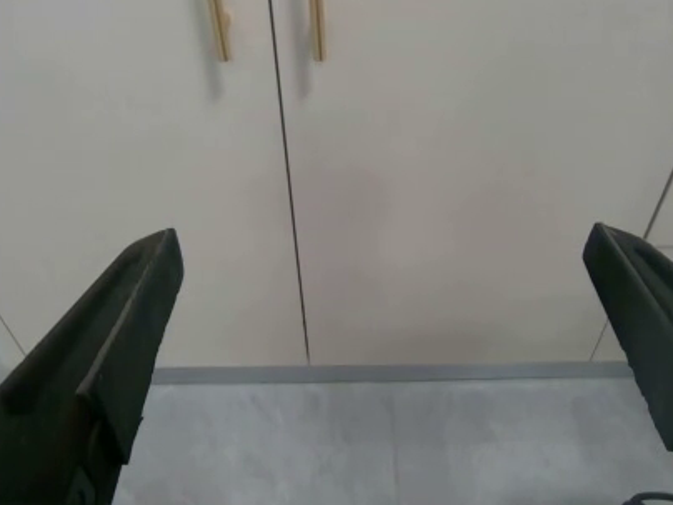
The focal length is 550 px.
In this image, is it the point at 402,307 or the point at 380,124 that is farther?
the point at 402,307

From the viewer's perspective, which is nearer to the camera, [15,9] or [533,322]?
[15,9]

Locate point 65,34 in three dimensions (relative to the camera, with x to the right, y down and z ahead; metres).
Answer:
(-0.240, -0.194, 0.488)

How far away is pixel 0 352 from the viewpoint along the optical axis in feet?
2.479

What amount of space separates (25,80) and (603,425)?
0.874 m

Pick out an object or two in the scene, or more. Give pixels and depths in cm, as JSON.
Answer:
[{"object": "cabinet doors", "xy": [483, 147], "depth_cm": 55.0}]

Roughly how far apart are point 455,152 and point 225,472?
1.815 feet

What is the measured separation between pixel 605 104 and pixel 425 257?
24.6 centimetres

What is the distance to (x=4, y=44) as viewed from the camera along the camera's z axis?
495 mm

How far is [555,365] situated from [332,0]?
23.21 inches

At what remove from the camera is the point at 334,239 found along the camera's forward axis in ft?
2.048

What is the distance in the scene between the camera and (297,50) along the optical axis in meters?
0.491

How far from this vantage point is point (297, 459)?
2.584ft

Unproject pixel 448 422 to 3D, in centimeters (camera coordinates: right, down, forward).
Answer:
(17.2, 26.2, 82.2)

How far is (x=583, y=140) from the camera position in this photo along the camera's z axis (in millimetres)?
544

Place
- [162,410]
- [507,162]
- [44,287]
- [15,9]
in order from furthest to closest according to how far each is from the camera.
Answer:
1. [162,410]
2. [44,287]
3. [507,162]
4. [15,9]

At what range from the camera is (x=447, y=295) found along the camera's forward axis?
67.8 cm

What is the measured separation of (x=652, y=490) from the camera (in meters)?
0.740
